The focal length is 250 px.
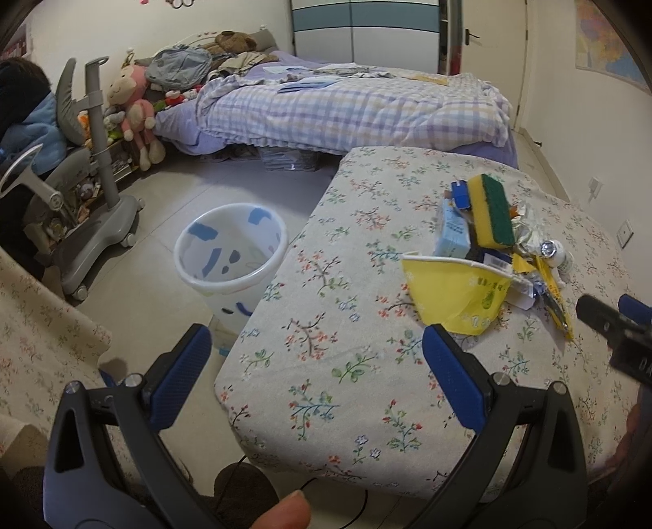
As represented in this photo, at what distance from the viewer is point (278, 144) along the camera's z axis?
807mm

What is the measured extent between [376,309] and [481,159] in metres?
0.446

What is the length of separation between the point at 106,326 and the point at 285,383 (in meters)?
0.770

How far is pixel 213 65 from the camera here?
113.9 cm

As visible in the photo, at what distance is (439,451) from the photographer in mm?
146

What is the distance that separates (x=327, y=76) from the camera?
85.8cm

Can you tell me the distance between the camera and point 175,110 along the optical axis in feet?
3.365

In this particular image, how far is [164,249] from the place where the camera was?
81.8 cm

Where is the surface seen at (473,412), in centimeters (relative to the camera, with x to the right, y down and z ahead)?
(5.1, 5.1, 5.8)

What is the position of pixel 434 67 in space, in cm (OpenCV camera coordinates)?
(108.6, -173.1, 162.1)

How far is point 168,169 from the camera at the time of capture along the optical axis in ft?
4.366

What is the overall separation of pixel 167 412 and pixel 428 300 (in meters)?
0.226

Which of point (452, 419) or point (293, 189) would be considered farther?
point (293, 189)

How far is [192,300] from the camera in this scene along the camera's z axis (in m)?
0.660

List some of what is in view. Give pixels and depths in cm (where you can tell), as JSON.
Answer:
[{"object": "checked quilt", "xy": [358, 106], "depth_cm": 60.1}, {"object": "white bin", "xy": [230, 252], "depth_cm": 49.3}, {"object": "cup", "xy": [457, 292], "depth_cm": 20.7}, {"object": "grey chair", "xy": [89, 195]}]

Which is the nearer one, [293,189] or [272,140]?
[272,140]

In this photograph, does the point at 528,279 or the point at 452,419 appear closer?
the point at 452,419

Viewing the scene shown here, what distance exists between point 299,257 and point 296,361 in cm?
14.3
